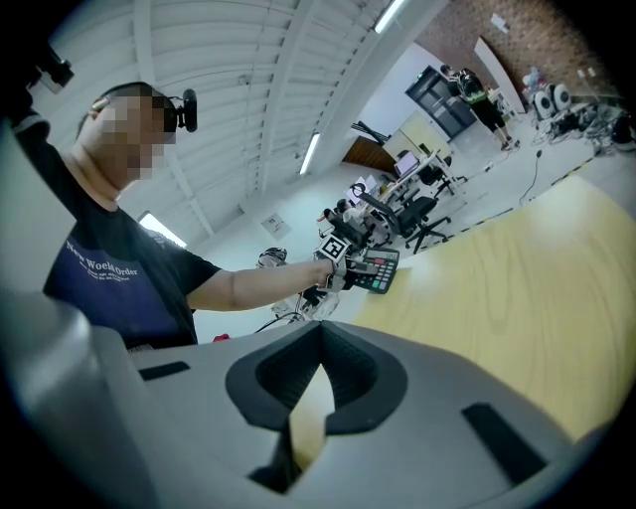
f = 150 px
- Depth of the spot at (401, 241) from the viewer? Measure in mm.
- The depth is 2264 mm.
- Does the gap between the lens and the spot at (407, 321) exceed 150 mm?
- Yep.
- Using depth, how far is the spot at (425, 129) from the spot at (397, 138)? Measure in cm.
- About 100.5 cm.
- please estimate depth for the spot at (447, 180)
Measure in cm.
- Around 189.2 cm.
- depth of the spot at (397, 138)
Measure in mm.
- Approximately 3986 mm.
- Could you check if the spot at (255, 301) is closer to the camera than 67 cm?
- Yep.
